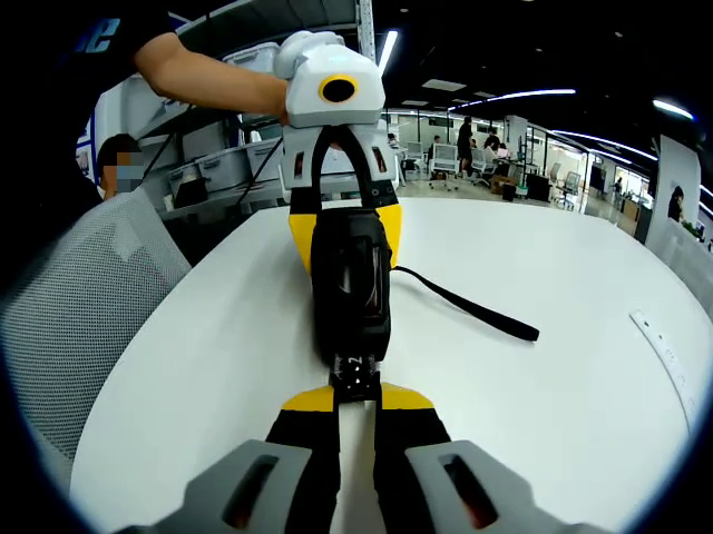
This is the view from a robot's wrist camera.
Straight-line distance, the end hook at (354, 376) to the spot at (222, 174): 1417 millimetres.
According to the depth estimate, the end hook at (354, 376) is 113 millimetres from the camera.
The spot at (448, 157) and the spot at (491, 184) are 1107 millimetres apart.
